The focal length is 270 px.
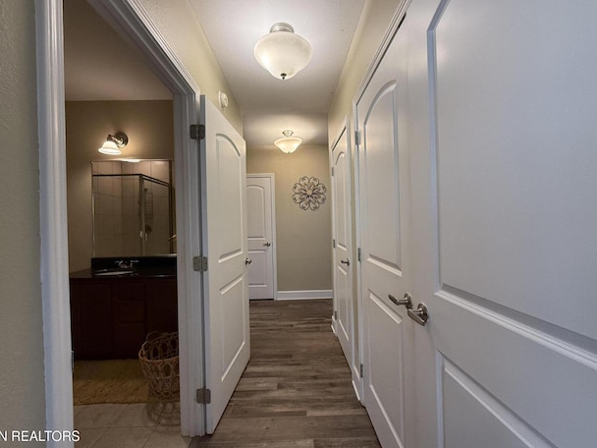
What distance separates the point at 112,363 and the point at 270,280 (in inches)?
94.0

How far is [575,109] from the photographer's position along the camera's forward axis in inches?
17.3

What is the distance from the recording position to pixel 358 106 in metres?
1.75

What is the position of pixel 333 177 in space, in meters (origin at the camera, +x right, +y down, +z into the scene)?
(0.36, -0.49, 2.85)

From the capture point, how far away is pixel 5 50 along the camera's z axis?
53 centimetres

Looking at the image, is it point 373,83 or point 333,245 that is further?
point 333,245

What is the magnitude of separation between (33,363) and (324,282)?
4.06m

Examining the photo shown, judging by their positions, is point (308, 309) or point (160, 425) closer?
point (160, 425)

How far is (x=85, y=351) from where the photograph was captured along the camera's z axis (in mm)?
2381

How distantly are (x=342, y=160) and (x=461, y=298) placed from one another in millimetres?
1777

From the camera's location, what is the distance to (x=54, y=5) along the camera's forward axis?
2.03 feet

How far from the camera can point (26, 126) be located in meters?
0.57

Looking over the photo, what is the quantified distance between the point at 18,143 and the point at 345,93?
7.00 feet

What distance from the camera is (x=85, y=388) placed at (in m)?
2.03

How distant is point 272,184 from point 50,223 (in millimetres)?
3828

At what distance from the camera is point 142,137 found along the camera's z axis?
9.12ft

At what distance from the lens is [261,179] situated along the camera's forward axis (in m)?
4.40

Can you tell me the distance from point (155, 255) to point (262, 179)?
2133 millimetres

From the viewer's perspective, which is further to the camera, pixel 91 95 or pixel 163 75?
pixel 91 95

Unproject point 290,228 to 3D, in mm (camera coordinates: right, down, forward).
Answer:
(-143, 69, 4464)

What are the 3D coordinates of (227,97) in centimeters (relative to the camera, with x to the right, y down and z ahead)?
(-61, -108, 230)

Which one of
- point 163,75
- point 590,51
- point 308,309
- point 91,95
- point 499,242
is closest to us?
point 590,51

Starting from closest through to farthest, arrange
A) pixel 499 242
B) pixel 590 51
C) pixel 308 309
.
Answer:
pixel 590 51 < pixel 499 242 < pixel 308 309
